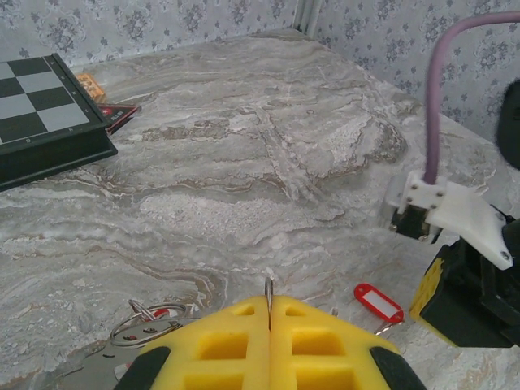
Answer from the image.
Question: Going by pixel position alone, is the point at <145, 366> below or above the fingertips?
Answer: below

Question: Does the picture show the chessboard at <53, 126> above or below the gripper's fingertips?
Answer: above

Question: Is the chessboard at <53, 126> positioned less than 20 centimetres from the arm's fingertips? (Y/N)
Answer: N

